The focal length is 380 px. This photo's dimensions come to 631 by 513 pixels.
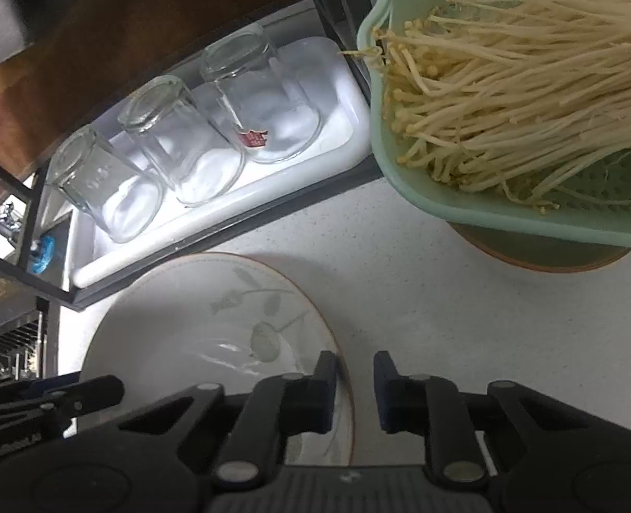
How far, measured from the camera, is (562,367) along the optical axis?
167 millimetres

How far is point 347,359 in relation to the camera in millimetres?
207

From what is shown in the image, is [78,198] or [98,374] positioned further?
[78,198]

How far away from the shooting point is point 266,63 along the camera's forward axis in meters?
0.23

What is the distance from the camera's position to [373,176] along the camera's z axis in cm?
24.8

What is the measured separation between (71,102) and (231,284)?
193 millimetres

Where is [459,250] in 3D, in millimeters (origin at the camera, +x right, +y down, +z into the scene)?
(83, -4, 212)

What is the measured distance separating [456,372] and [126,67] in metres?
0.29

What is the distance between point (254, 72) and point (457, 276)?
0.18 metres

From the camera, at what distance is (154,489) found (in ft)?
0.16

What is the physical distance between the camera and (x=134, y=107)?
0.23 metres

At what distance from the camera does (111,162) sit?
0.27 metres

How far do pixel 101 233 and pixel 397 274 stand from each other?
0.27m

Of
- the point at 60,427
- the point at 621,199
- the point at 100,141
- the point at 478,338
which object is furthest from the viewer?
the point at 100,141

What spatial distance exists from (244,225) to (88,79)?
0.16 m

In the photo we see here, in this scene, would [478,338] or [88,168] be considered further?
[88,168]

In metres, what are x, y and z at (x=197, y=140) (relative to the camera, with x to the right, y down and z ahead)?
(-0.088, -0.084, 0.264)

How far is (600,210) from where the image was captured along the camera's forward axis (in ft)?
0.38

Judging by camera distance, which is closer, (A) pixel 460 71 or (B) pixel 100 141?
(A) pixel 460 71

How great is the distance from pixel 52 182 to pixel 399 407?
0.28m

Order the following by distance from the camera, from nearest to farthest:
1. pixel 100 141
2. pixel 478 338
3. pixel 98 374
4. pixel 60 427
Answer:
1. pixel 60 427
2. pixel 478 338
3. pixel 98 374
4. pixel 100 141

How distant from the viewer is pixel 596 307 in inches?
6.75

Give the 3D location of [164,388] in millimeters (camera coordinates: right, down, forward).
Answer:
(-99, 84, 224)
